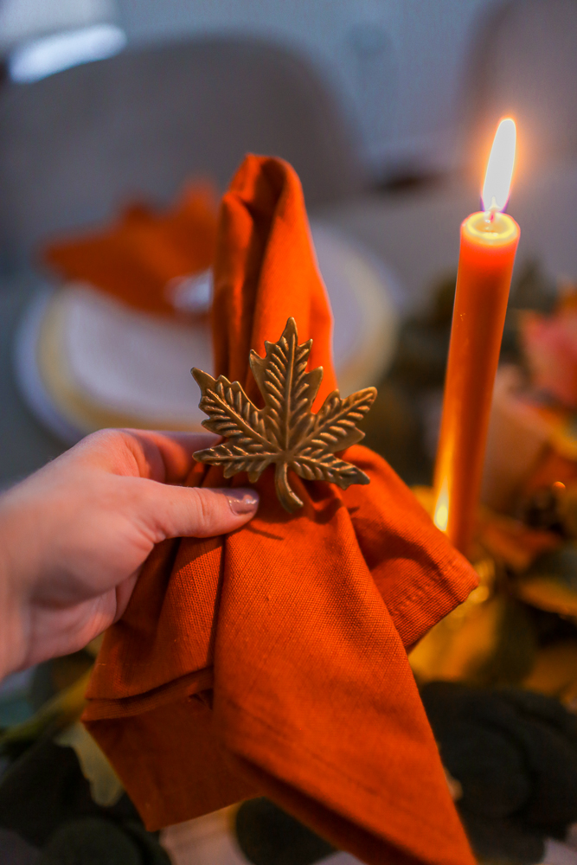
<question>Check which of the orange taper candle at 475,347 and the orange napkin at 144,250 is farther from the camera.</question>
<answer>The orange napkin is further away.</answer>
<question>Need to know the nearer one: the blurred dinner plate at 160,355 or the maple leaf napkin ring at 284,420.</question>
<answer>The closer one is the maple leaf napkin ring.</answer>
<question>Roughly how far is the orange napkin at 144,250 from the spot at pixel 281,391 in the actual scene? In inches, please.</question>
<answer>That's roughly 15.3 inches.</answer>
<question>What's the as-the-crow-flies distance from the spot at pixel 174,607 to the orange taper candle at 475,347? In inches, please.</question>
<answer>Just about 5.6 inches.</answer>
